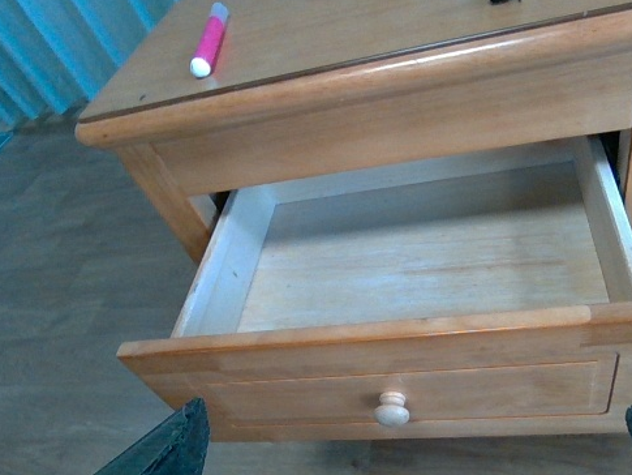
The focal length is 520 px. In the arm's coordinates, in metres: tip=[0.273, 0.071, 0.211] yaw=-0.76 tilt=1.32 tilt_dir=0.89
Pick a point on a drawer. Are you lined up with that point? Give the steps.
Drawer: at (469, 291)
Going straight down, the gripper lands: below the picture
Offset right in the picture ≈ 0.012 m
Offset up in the picture ≈ 0.268 m
Picture right, in the arm's axes = (cos(yaw), sin(yaw)) = (cos(-0.76), sin(-0.76)) = (0.725, -0.689)
Picture up, in the arm's axes = (-sin(yaw), cos(yaw)) = (0.689, 0.725)
Move = offset right * picture right + offset up * picture up = 0.012 * (0.725, -0.689) + 0.268 * (0.689, 0.725) = (0.193, 0.186) m
Goal = tip + move = (0.273, 0.071) + (0.193, 0.186) = (0.466, 0.257) m
Length of the move = sqrt(0.193^2 + 0.186^2) = 0.268 m
Lined up (within 0.02 m)? 0.268 >= 0.02, so no
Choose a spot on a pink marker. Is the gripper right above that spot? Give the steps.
Pink marker: at (203, 59)
Going straight down, the gripper lands: below the picture
Offset right in the picture ≈ -0.151 m
Offset up in the picture ≈ 0.350 m
Picture right, in the arm's axes = (cos(yaw), sin(yaw)) = (cos(-0.76), sin(-0.76)) = (0.725, -0.689)
Picture up, in the arm's axes = (-sin(yaw), cos(yaw)) = (0.689, 0.725)
Move = offset right * picture right + offset up * picture up = -0.151 * (0.725, -0.689) + 0.350 * (0.689, 0.725) = (0.132, 0.358) m
Goal = tip + move = (0.273, 0.071) + (0.132, 0.358) = (0.405, 0.429) m
Length of the move = sqrt(0.132^2 + 0.358^2) = 0.382 m
Lined up (within 0.02 m)? 0.382 >= 0.02, so no
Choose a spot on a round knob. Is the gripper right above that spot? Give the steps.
Round knob: at (391, 413)
Going straight down, the gripper lands: below the picture
Offset right in the picture ≈ -0.052 m
Offset up in the picture ≈ 0.133 m
Picture right, in the arm's axes = (cos(yaw), sin(yaw)) = (cos(-0.76), sin(-0.76)) = (0.725, -0.689)
Picture up, in the arm's axes = (-sin(yaw), cos(yaw)) = (0.689, 0.725)
Move = offset right * picture right + offset up * picture up = -0.052 * (0.725, -0.689) + 0.133 * (0.689, 0.725) = (0.054, 0.132) m
Goal = tip + move = (0.273, 0.071) + (0.054, 0.132) = (0.327, 0.203) m
Length of the move = sqrt(0.054^2 + 0.132^2) = 0.143 m
Lined up (within 0.02 m)? 0.143 >= 0.02, so no
